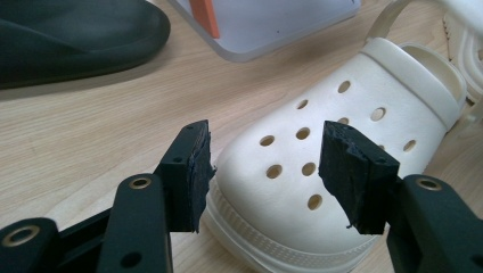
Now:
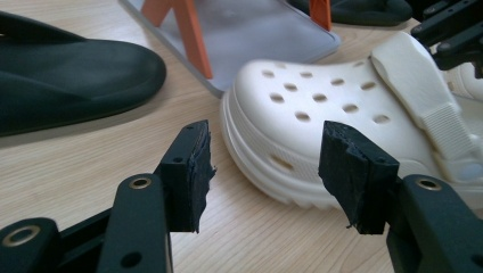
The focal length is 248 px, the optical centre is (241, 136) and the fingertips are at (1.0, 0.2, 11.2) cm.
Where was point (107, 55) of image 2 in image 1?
[108, 7]
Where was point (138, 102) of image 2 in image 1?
[139, 59]
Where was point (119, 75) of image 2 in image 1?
[119, 29]
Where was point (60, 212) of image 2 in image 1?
[58, 167]
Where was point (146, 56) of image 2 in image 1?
[148, 10]
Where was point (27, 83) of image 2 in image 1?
[24, 32]
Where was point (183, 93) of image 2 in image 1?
[188, 53]
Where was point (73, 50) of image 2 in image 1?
[73, 2]
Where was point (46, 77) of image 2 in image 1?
[43, 27]
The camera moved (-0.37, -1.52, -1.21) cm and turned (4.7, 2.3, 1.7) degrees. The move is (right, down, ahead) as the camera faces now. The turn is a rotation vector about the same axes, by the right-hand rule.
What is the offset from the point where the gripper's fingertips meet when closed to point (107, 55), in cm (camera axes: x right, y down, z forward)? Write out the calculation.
Match in image 1: (108, 7)
Lens distortion: small
With the camera's turn undone = (108, 7) rotated by (-4.7, -2.3, -1.7) degrees = (97, 33)
Shift in y = 33 - 55 = -22 px
Pixels from centre = 33 - 136 = -103 px
Depth = (focal length × move down - pixels from centre × move ahead) / shift = (248 × (-1.52) - (-103) × (-1.21)) / (-22) = (-376.96 - 124.63) / (-22) = -501.59 / (-22) = 22.8 cm
Right of the camera ≈ -12.4 cm
Down from the camera ≈ -7.6 cm
Offset = (right, down, depth) - fingertips = (-12.4, -7.6, 22.8) - (1.0, 0.2, 11.2) = (-13.4, -7.8, 11.6) cm
Would the fingertips close on that exact spot? no
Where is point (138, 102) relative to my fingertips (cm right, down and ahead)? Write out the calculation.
Match in image 1: (139, 59)
Lens distortion: small
With the camera's turn undone = (139, 59) rotated by (-4.7, -2.3, -1.7) degrees = (128, 83)
Shift in y = 83 - 102 = -19 px
Pixels from centre = 83 - 136 = -53 px
Depth = (focal length × move down - pixels from centre × move ahead) / shift = (248 × (-1.52) - (-53) × (-1.21)) / (-19) = (-376.96 - 64.13) / (-19) = -441.09 / (-19) = 23.2 cm
Right of the camera = (x - centre x) × depth / focal length = (138 - 241) × 23.2 / 248 = -9.6 cm
Down from the camera = (y - centre y) × depth / focal length = (102 - 136) × 23.2 / 248 = -3.2 cm
Offset = (right, down, depth) - fingertips = (-9.6, -3.2, 23.2) - (1.0, 0.2, 11.2) = (-10.6, -3.4, 12.0) cm
Would the fingertips close on that exact spot? no
